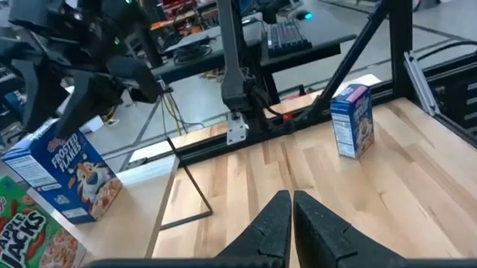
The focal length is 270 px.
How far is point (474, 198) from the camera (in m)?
0.387
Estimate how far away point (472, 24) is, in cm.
290.5
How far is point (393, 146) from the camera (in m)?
0.526
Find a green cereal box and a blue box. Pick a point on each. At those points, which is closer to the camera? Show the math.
Green cereal box: at (40, 253), depth ≈ 26.2 cm
Blue box: at (60, 165), depth ≈ 32.2 cm
Compare the depths: 26.2 < 32.2
Closer: green cereal box
